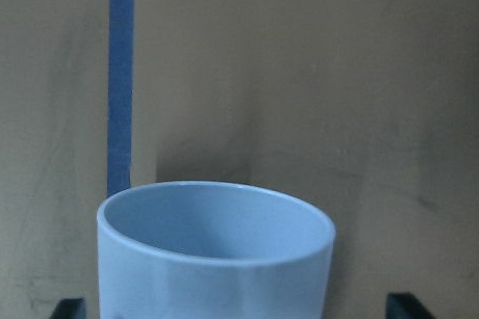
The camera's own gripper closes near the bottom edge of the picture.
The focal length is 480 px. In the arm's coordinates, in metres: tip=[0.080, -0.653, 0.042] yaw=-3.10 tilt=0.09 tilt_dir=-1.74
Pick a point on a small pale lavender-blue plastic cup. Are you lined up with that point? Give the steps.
Small pale lavender-blue plastic cup: at (213, 268)
Where the gripper would land: (232, 306)
Gap right in the image: about -0.007 m
Gap up in the image: about 0.022 m
Image right, in the arm's axes = (cos(yaw), sin(yaw)) = (cos(-3.10), sin(-3.10)) = (-0.999, -0.042)
Image up, in the arm's axes = (-sin(yaw), cos(yaw)) = (0.042, -0.999)
Move = gap right * image right + gap up * image up = -0.007 * (-0.999, -0.042) + 0.022 * (0.042, -0.999) = (0.008, -0.022) m
Goal = tip + move = (0.080, -0.653) + (0.008, -0.022) = (0.088, -0.675) m
Distance to move = sqrt(0.008^2 + (-0.022)^2) = 0.023 m
Lined up (within 0.02 m)? 0.023 >= 0.02, so no
